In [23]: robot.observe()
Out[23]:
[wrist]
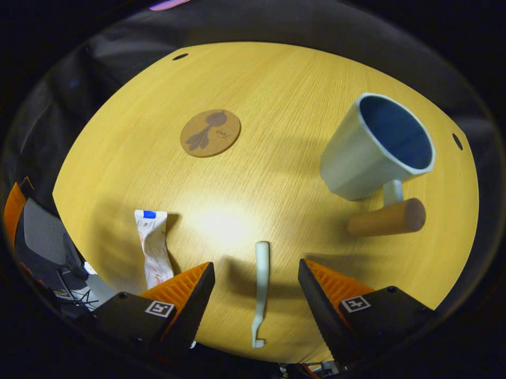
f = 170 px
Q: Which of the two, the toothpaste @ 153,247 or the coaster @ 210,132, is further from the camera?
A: The coaster.
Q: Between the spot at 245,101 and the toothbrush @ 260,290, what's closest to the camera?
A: The toothbrush @ 260,290.
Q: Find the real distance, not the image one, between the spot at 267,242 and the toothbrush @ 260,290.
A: Approx. 6.3 cm.
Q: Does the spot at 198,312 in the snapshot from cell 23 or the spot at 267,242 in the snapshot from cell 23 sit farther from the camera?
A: The spot at 267,242 in the snapshot from cell 23.
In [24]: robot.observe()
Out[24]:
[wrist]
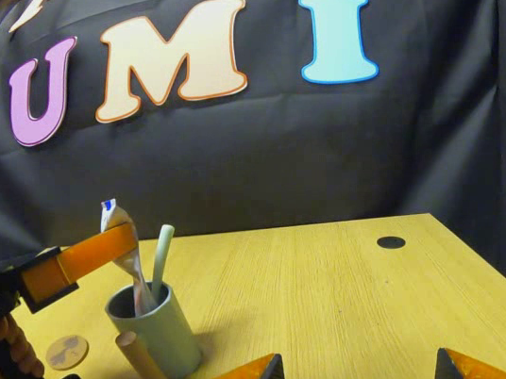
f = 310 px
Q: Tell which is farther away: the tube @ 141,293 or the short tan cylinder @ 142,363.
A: The tube.
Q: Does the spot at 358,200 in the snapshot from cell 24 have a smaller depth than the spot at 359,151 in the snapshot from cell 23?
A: No.
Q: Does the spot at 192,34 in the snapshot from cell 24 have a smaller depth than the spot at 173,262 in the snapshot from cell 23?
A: No.
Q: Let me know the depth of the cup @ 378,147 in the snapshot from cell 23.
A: Approx. 7.9 cm.
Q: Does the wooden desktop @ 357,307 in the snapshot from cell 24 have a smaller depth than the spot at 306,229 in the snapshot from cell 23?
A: No.
